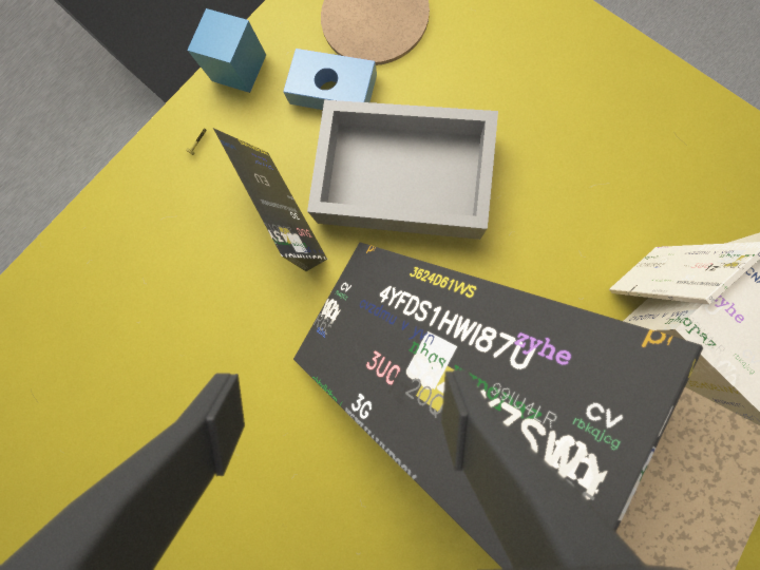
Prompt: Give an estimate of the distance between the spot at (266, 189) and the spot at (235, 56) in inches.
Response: 5 inches

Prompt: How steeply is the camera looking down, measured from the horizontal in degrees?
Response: 81 deg

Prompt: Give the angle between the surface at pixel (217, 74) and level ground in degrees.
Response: 90 deg

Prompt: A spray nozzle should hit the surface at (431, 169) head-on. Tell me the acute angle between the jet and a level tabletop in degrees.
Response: 90 deg

